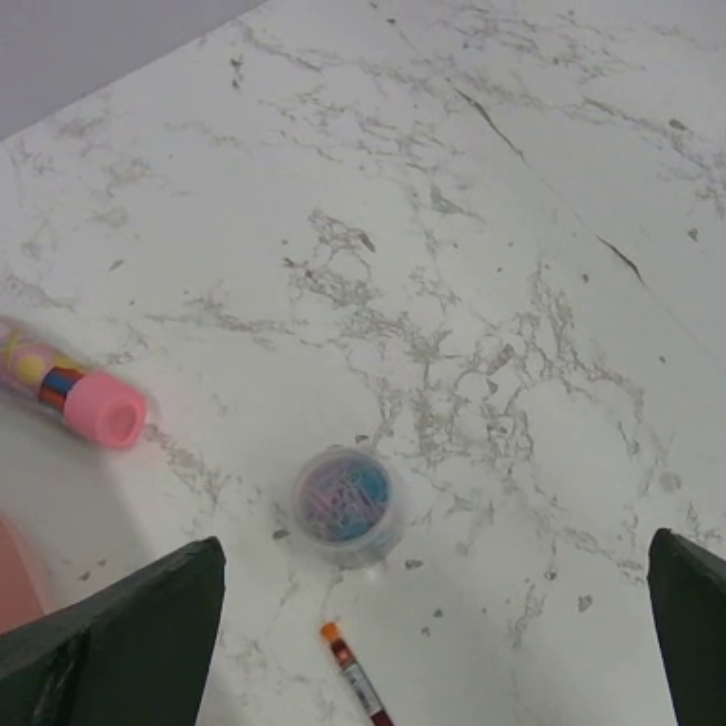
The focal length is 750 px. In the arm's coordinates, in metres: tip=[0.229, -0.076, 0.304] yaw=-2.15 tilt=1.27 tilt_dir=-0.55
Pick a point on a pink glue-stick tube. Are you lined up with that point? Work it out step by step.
Pink glue-stick tube: pixel (0, 350)
Going straight down, the gripper lands at: (483, 688)
Error right in the image: about -0.302 m
Error up in the image: about 0.205 m
Image right, in the arm's axes = (cos(yaw), sin(yaw)) = (cos(-2.15), sin(-2.15)) = (-0.547, -0.837)
Image up, in the arm's axes = (-sin(yaw), cos(yaw)) = (0.837, -0.547)
Move = error right * image right + error up * image up = -0.302 * (-0.547, -0.837) + 0.205 * (0.837, -0.547) = (0.337, 0.141) m
New position = tip + move = (0.229, -0.076) + (0.337, 0.141) = (0.566, 0.065) m
Length of the move = sqrt(0.337^2 + 0.141^2) = 0.365 m
Lined up (within 0.02 m)? 0.365 >= 0.02, so no
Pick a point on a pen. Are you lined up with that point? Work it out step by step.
Pen: pixel (329, 631)
Going straight down, the gripper lands at: (483, 688)
Error right in the image: about -0.089 m
Error up in the image: about 0.032 m
Image right, in the arm's axes = (cos(yaw), sin(yaw)) = (cos(-2.15), sin(-2.15)) = (-0.547, -0.837)
Image up, in the arm's axes = (-sin(yaw), cos(yaw)) = (0.837, -0.547)
Move = error right * image right + error up * image up = -0.089 * (-0.547, -0.837) + 0.032 * (0.837, -0.547) = (0.075, 0.057) m
New position = tip + move = (0.229, -0.076) + (0.075, 0.057) = (0.304, -0.019) m
Length of the move = sqrt(0.075^2 + 0.057^2) = 0.094 m
Lined up (within 0.02 m)? 0.094 >= 0.02, so no
